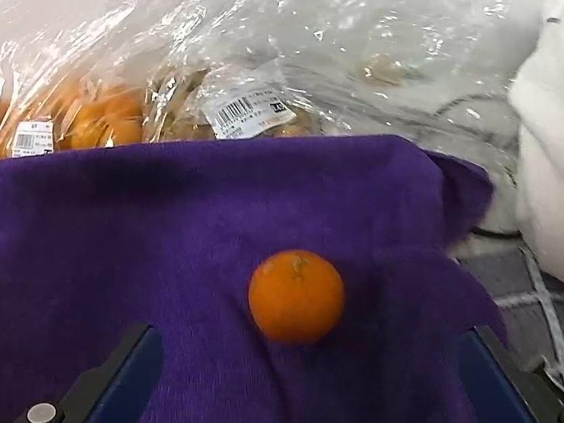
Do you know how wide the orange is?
approximately 4.1cm
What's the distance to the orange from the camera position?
approximately 16.4cm
